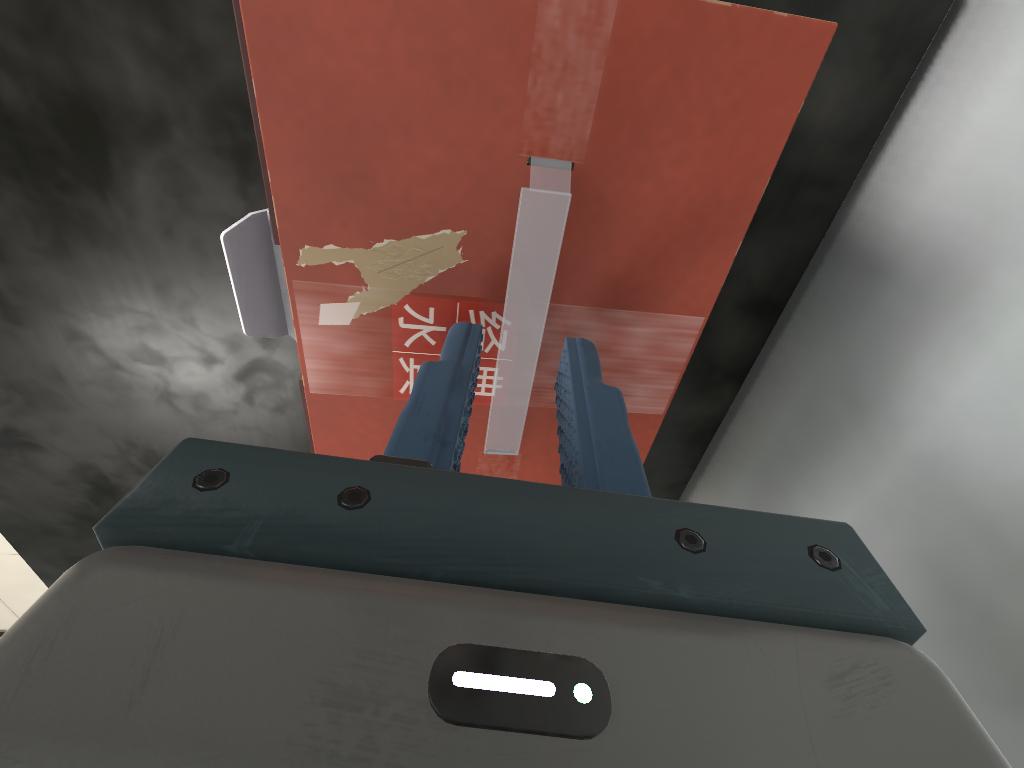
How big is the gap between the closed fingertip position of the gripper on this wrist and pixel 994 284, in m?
0.214

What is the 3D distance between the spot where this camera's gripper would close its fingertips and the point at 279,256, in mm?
102

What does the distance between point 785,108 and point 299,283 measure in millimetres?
156

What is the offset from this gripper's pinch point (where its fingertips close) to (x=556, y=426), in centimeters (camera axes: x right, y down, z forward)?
(1.6, 2.8, 4.3)

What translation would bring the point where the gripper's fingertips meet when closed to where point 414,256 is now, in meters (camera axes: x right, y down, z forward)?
(-0.034, -0.032, -0.009)

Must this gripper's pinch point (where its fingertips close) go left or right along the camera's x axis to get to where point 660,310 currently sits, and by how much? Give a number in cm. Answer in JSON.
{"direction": "right", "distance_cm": 5.1}

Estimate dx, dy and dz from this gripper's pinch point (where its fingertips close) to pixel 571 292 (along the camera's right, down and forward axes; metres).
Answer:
(0.018, -0.022, 0.003)

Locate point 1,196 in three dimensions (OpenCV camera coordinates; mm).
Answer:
(-267, -98, 250)

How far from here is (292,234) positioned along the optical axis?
148mm

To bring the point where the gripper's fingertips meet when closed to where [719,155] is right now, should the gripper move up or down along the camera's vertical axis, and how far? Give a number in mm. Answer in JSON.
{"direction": "up", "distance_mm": 58}

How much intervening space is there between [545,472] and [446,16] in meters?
0.173

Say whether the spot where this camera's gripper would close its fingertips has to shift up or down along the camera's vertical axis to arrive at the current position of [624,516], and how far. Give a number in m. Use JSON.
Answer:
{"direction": "down", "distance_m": 0.030}

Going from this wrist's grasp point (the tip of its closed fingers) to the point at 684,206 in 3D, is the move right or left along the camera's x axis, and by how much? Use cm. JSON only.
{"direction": "right", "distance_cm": 5.1}

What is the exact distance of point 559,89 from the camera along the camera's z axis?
5.06 inches

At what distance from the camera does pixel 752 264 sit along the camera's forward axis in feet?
0.992

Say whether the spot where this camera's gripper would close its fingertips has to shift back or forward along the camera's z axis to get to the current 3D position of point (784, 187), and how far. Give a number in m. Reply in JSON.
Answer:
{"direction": "forward", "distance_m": 0.110}

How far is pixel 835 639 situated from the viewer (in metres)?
0.061

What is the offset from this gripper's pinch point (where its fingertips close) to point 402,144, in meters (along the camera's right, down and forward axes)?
(-0.034, -0.058, -0.029)

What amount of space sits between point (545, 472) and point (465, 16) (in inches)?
6.77

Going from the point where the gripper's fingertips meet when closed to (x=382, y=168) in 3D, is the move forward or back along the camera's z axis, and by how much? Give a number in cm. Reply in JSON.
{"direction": "back", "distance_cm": 2.6}
